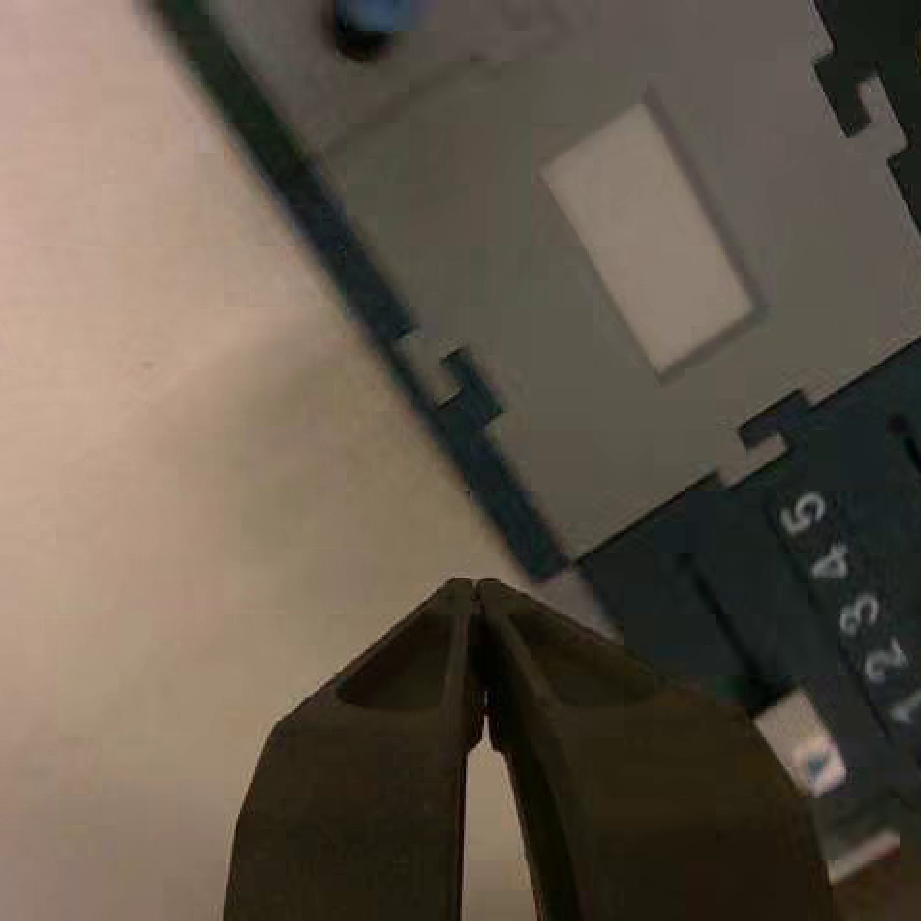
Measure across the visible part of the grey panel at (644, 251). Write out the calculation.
Physical span: about 10.8 cm
Opposite edges: (436, 354), (896, 129)
Span in the image = sqrt((896 - 436)^2 + (354 - 129)^2) = 512 px
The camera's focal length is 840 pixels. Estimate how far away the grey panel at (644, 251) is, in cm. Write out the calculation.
Depth = focal length * physical span / span in the image = 840 * 10.8 / 512 = 17.7 cm
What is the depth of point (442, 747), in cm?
8.1
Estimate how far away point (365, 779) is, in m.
0.074
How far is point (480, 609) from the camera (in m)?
0.125
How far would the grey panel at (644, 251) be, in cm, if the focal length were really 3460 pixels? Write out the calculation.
Depth = focal length * physical span / span in the image = 3460 * 10.8 / 512 = 73.0 cm
